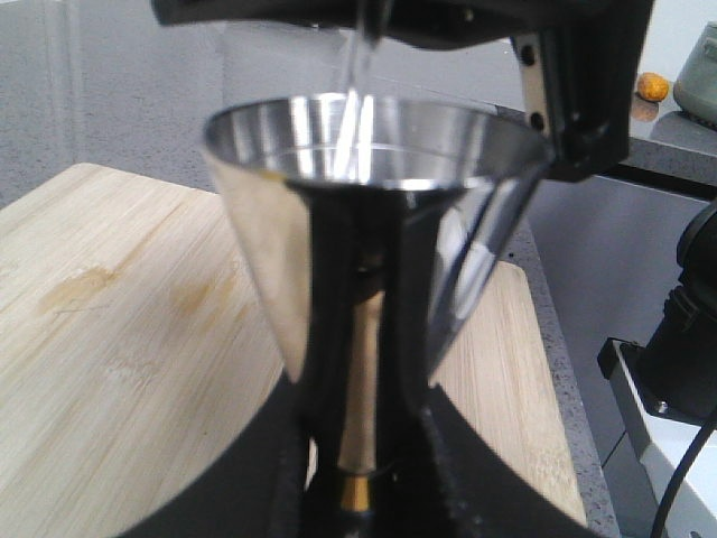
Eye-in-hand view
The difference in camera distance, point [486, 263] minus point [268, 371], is -5.3 inches.
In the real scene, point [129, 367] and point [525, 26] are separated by 7.1 inches, point to point.
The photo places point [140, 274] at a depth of 10.2 inches.
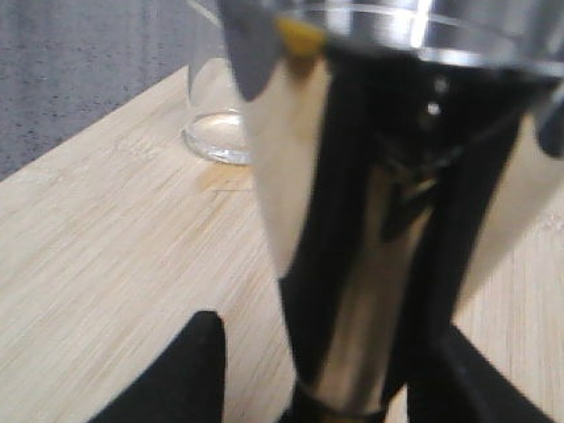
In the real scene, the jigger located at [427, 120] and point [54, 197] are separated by 8.0 inches, point to point.
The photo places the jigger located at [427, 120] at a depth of 2.1 inches.
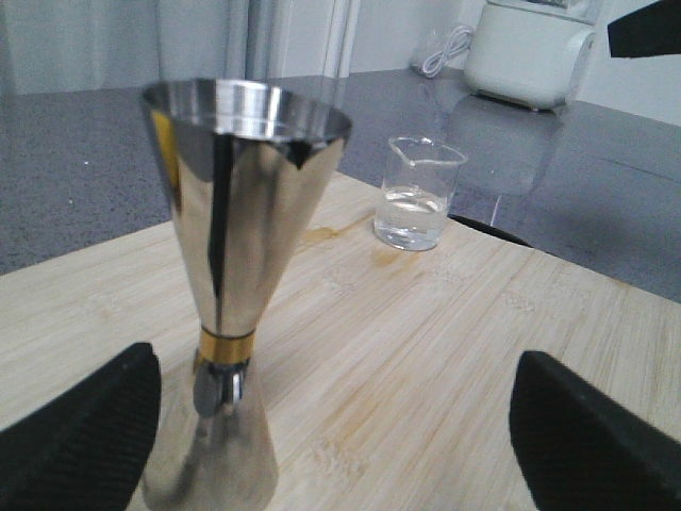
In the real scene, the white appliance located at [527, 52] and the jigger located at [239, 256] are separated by 37.9 inches, point to point.
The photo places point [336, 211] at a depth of 14.6 inches.
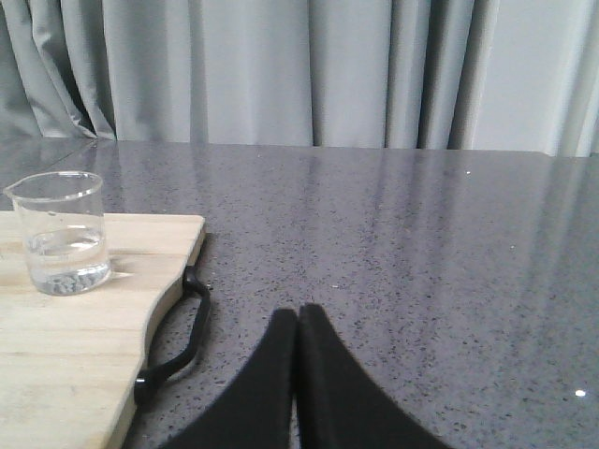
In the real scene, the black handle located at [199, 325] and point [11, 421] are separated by 3.7 inches, point to point.
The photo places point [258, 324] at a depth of 10.9 inches.
